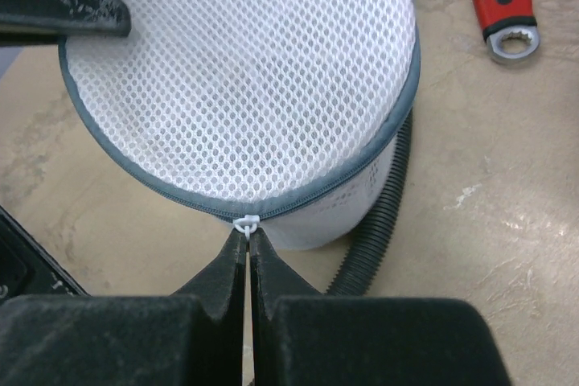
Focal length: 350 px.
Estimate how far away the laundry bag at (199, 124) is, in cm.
14.7
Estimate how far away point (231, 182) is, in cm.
13.8
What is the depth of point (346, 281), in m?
0.229
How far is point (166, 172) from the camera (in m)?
0.142
